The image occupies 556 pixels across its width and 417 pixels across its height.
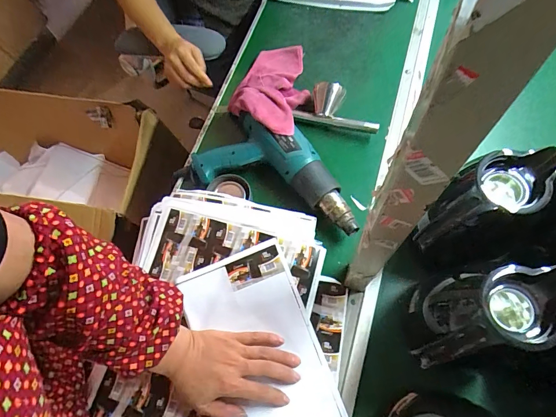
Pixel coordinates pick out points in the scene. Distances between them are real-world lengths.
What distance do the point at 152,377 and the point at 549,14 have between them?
53.8cm

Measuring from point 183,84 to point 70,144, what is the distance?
0.71 meters

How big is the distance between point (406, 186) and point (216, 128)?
0.56 m

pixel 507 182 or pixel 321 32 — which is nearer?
pixel 507 182

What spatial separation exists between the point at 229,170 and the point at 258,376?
32.9 centimetres

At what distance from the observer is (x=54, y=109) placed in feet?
3.75

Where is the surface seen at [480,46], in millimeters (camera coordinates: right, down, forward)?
(71, -56, 122)

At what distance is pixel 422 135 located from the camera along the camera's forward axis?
175mm

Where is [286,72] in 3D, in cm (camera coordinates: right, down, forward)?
(1.6, -25.9, 67.5)

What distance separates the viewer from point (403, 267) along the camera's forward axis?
0.54 m

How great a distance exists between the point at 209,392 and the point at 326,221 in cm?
28.4

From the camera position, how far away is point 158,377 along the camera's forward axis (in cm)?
48.4

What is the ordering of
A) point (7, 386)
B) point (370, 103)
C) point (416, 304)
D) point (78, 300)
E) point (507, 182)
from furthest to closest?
point (370, 103)
point (416, 304)
point (507, 182)
point (78, 300)
point (7, 386)

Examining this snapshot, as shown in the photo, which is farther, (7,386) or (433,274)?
(433,274)

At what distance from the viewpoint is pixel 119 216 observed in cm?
81.7

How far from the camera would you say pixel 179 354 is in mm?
449

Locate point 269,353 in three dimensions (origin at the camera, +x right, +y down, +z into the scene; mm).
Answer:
(-11, 191, 465)

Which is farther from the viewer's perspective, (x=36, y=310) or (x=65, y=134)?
(x=65, y=134)

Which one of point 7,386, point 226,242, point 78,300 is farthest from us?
point 226,242

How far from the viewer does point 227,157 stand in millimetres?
601

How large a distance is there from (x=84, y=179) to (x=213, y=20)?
2.562ft

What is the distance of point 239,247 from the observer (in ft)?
1.72

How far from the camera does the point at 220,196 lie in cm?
57.4
